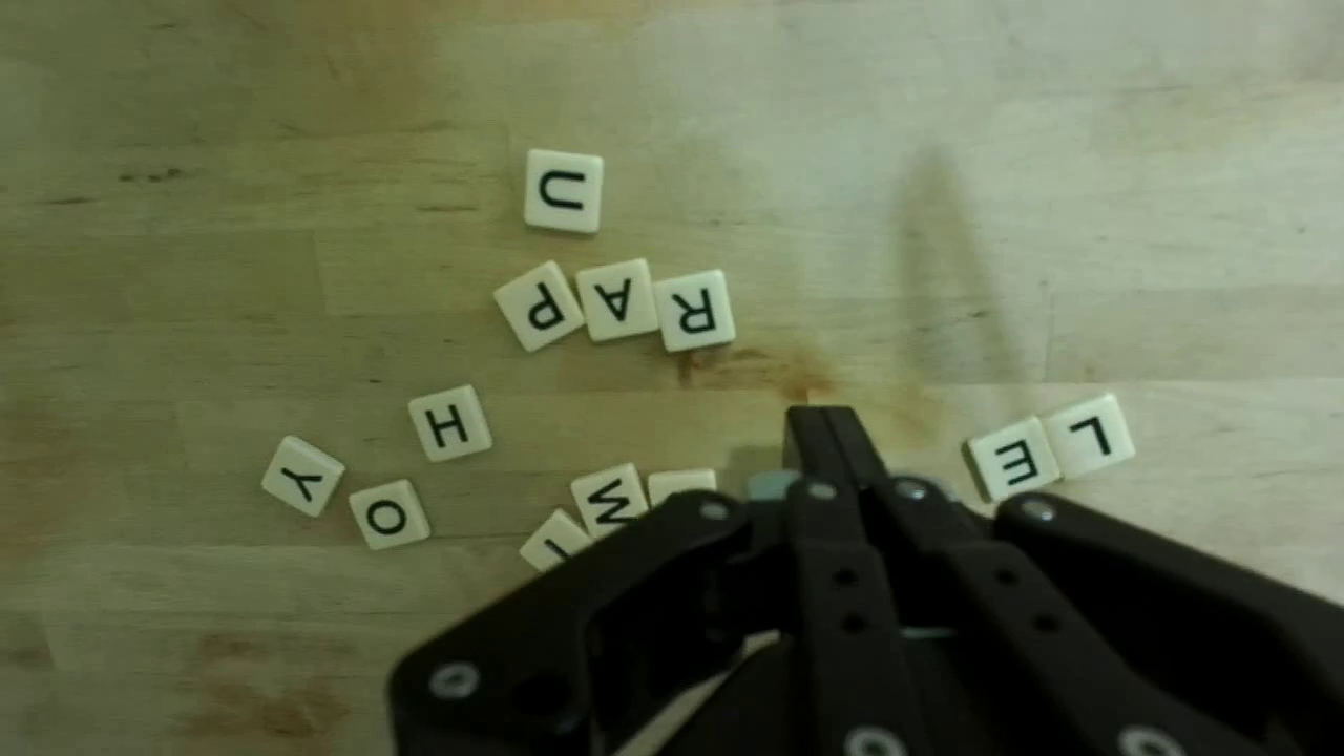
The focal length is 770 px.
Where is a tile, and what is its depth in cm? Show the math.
Position in the image: (539, 302)
Opposite edges: (523, 275), (557, 339)
Apparent size = √((557 − 523)² + (339 − 275)²) = 72 px
Actual size ≈ 1.9 cm
Distance from the camera = focal length × actual size ÷ apparent size = 770 × 1.9 ÷ 72 = 20.3 cm
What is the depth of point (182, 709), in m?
0.255
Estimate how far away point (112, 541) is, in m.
0.238
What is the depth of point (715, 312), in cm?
19.7
